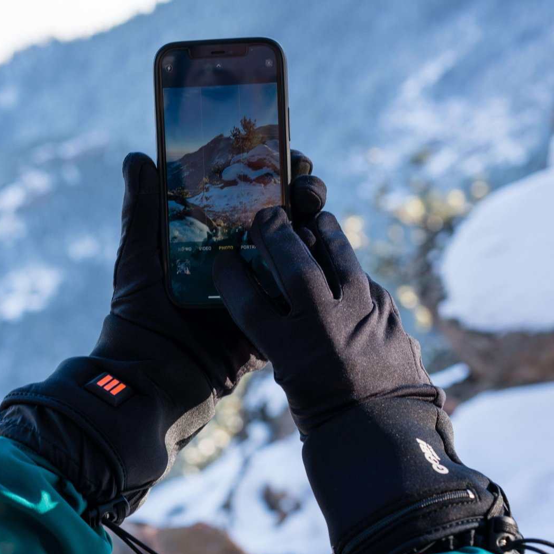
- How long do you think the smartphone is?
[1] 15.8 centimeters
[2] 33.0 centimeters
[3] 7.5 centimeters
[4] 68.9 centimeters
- 1
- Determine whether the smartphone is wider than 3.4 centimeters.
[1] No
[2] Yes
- 2
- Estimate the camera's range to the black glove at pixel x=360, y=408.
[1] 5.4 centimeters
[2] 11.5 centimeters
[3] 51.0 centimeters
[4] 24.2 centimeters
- 3
